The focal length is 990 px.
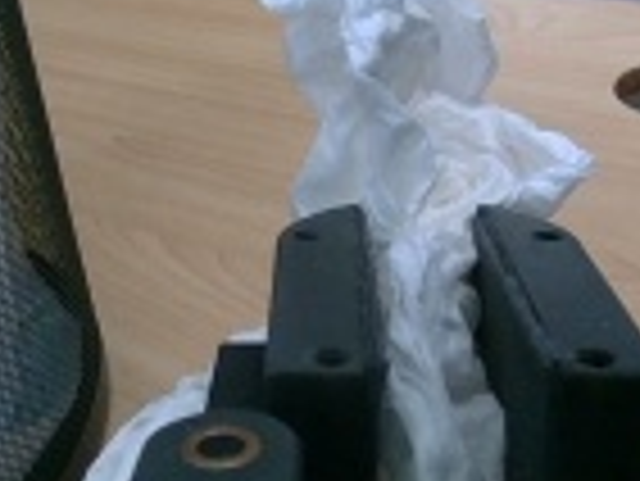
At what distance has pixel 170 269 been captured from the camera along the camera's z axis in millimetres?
390

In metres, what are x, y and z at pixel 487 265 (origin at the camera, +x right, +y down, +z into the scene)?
(0.016, 0.002, 0.096)

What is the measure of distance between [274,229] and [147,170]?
0.082 metres

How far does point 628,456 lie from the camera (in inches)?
2.99

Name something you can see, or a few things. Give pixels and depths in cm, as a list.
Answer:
- paper [419, 124]: 12.8 cm

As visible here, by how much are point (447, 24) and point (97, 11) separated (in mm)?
496

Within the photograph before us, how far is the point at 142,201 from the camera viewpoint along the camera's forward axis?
0.431m

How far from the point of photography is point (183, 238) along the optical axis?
1.335 ft

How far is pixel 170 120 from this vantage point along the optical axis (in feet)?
1.598

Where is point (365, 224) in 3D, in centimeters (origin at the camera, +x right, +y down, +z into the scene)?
(0.5, -0.2, 10.7)

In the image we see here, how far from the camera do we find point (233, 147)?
18.05 inches

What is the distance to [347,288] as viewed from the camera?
0.088 m

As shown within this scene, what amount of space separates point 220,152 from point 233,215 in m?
0.052

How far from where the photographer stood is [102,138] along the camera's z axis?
0.479 meters
